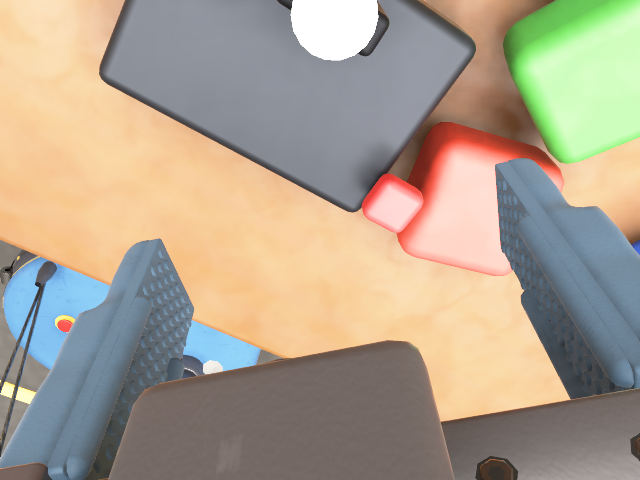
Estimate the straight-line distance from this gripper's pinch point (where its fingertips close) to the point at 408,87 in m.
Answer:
0.18

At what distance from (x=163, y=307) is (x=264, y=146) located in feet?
0.65

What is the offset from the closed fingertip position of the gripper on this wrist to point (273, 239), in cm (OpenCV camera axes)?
(-4.0, -0.1, 26.7)

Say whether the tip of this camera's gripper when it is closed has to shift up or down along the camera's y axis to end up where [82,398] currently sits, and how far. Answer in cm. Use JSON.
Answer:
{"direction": "down", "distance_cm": 3.1}

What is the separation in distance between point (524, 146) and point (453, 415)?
0.30 meters

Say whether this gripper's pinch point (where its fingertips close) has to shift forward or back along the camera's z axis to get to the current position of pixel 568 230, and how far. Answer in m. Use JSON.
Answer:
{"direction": "back", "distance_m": 0.046}

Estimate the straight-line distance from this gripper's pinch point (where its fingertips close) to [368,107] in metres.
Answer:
0.18

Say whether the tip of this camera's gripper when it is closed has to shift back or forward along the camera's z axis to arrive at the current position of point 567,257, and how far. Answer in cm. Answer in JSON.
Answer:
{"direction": "back", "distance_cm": 5.1}

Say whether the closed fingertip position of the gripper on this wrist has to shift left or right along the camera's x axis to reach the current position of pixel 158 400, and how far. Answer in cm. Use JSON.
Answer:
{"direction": "left", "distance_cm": 2.0}

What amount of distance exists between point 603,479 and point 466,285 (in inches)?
15.89

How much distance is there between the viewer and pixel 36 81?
35.5 centimetres

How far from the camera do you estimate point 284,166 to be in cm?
33.6

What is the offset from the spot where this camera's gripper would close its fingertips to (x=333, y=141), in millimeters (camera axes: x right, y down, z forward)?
(4, -60, 170)

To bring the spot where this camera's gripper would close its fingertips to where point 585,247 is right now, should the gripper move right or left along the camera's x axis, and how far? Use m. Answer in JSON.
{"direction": "right", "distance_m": 0.049}

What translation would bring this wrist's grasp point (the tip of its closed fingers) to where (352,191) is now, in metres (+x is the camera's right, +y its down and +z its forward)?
(0.017, -0.032, 0.188)

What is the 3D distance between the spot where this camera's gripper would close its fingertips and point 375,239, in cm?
27.1

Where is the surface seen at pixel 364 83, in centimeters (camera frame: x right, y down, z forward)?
(2.5, -8.9, 30.9)

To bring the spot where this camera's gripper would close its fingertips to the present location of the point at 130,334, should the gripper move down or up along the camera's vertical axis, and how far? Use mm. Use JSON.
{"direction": "down", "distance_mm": 21}

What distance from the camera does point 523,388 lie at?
523 mm

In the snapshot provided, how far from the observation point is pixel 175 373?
0.14m
